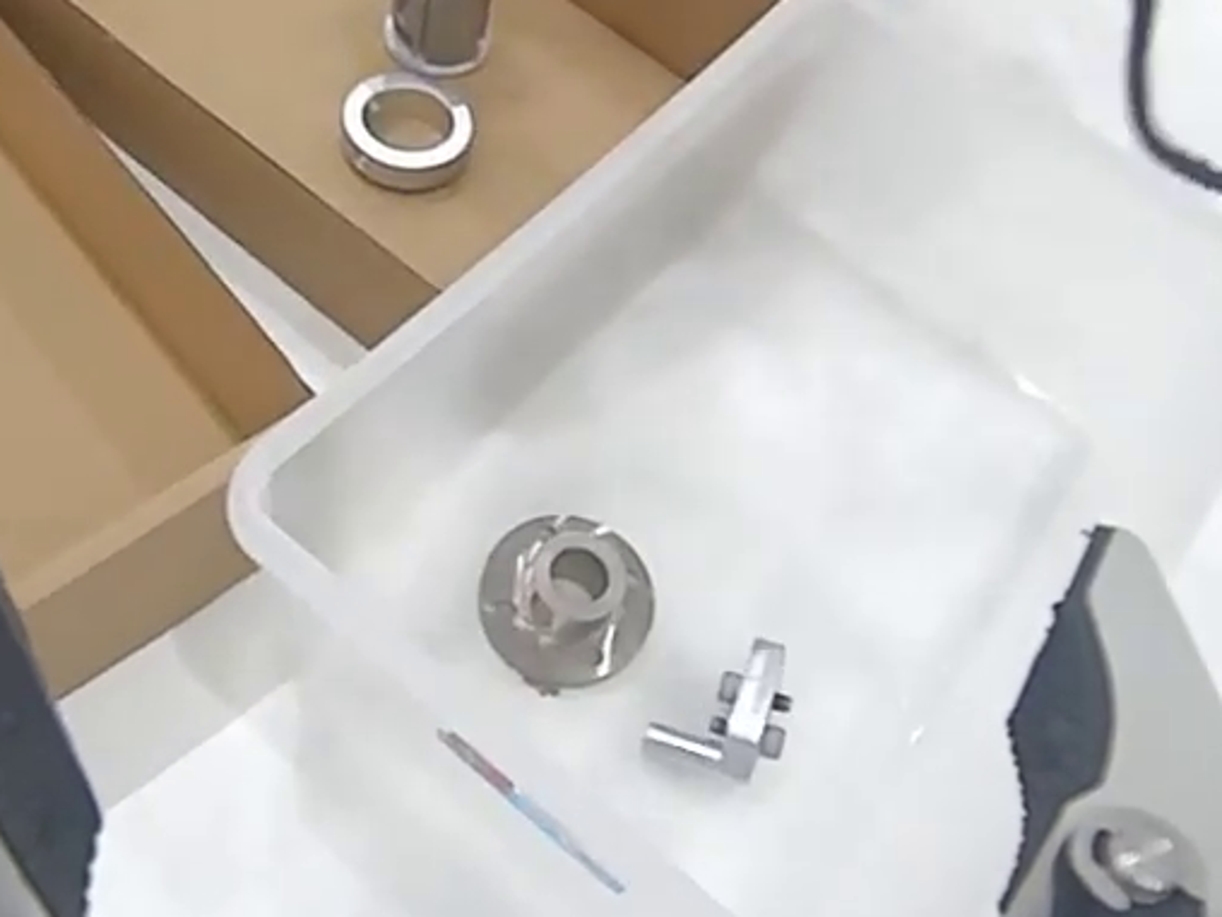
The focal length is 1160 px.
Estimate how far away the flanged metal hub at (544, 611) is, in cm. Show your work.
Physical size ≈ 5.2 cm
Endpoints: (489, 639), (640, 564)
Apparent size = √((640 - 489)² + (639 - 564)²) = 169 px
Distance = focal length × physical size / apparent size = 1160 × 5.2 / 169 = 35.7 cm
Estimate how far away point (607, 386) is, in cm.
41.2
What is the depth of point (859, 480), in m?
0.409
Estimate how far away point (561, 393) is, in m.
0.408
